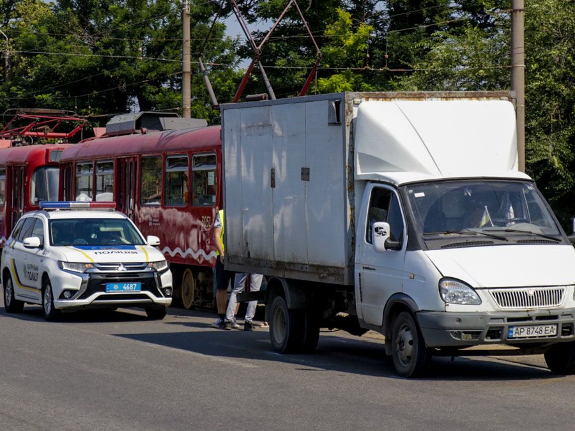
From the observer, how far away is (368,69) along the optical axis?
42.4 metres

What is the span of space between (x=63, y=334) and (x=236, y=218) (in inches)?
119

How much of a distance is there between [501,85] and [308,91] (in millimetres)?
17145

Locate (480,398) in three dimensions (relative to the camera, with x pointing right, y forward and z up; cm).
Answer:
(163, 944, -154)

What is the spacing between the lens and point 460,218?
1083 cm

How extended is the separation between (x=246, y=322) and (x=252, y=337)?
118cm

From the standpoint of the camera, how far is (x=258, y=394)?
9.79 m

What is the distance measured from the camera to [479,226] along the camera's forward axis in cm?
1078

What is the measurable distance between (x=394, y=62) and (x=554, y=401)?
3674 centimetres

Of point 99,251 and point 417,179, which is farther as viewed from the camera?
point 99,251

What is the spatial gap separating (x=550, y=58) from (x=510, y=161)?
17827 mm

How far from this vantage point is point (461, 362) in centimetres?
1216

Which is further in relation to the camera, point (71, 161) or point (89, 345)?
point (71, 161)

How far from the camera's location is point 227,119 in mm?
14400

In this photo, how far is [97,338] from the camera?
14.7 m

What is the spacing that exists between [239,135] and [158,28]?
44.5m

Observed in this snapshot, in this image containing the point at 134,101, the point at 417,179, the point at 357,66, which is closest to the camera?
the point at 417,179

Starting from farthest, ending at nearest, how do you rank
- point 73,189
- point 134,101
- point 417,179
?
point 134,101 → point 73,189 → point 417,179

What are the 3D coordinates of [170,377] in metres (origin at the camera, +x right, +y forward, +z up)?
(-1.13, 10.96, -1.57)

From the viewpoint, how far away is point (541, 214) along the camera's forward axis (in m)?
11.1

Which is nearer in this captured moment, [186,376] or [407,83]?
[186,376]

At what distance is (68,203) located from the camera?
784 inches

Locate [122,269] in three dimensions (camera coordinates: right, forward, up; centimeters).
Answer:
(-250, 1714, -82)
